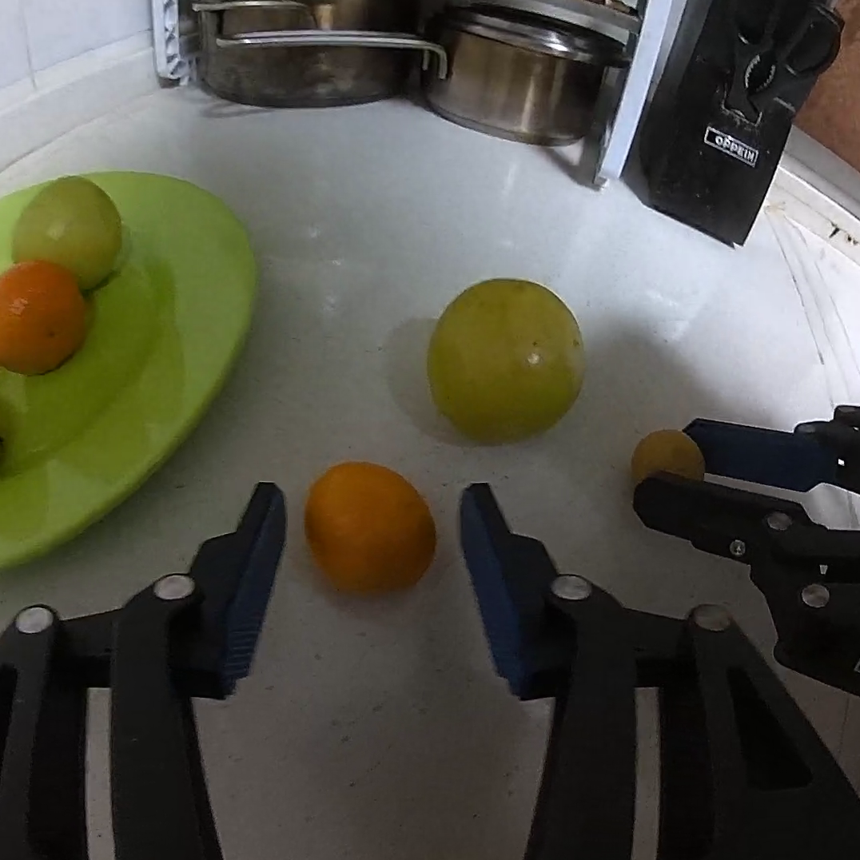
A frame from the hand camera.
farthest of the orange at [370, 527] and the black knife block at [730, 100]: The black knife block
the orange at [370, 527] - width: 3.2 cm
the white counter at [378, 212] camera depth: 24.7 cm
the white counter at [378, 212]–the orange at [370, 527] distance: 18.2 cm
